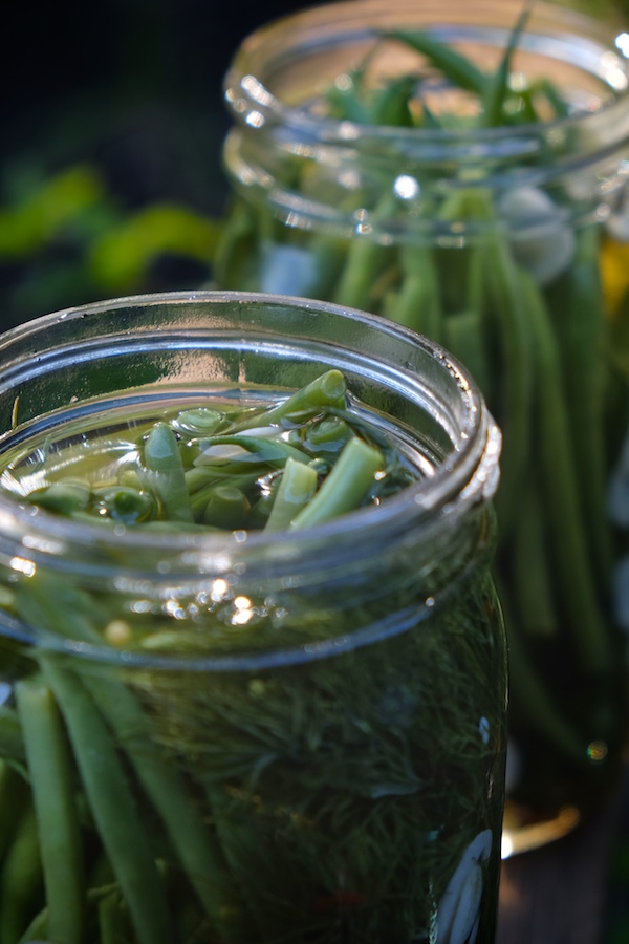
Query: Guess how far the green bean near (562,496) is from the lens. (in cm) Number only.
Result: 43.2
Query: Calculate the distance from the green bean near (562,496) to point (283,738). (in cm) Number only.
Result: 15.9
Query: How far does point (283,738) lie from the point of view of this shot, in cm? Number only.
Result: 28.8
